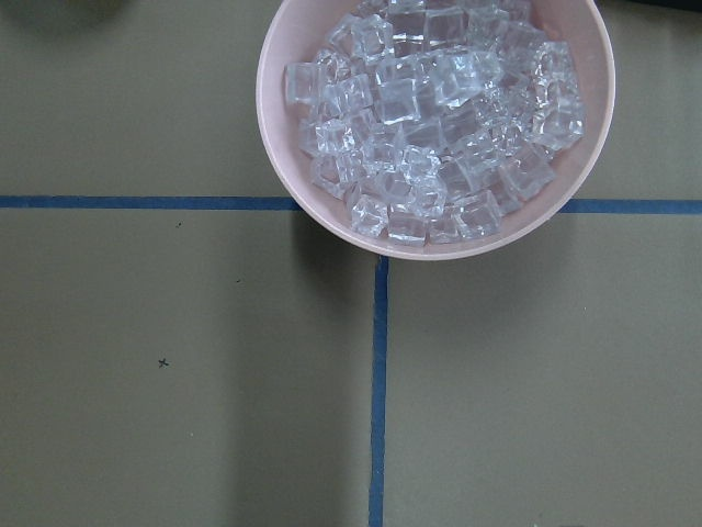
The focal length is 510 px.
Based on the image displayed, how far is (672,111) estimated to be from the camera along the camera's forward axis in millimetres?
372

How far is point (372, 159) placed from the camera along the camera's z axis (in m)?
0.329

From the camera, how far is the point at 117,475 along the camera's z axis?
0.391 meters

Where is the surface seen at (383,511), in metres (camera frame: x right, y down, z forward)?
(0.023, 0.183, 0.372)

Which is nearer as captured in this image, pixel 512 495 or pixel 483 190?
pixel 483 190

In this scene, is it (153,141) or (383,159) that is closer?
(383,159)

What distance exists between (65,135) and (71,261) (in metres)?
0.104

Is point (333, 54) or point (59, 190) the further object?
point (59, 190)

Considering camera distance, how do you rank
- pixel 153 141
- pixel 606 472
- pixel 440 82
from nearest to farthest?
pixel 440 82, pixel 606 472, pixel 153 141

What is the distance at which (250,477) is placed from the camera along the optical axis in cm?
38.2

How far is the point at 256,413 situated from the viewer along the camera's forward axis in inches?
15.16

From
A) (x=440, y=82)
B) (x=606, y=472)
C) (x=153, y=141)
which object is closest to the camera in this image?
(x=440, y=82)

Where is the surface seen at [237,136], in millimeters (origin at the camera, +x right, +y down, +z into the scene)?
(-91, -99, 402)

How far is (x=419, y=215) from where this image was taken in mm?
327

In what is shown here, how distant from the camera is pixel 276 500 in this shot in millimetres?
379

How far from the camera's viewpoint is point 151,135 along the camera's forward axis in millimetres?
408

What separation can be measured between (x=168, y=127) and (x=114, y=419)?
23.4cm

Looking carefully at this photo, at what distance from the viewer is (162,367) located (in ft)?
1.293

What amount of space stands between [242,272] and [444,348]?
0.538 ft

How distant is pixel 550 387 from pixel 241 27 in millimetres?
365

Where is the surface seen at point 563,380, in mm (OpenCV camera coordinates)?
(152, 86, 366)

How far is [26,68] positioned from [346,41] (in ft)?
0.929

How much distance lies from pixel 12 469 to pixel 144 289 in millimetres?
177
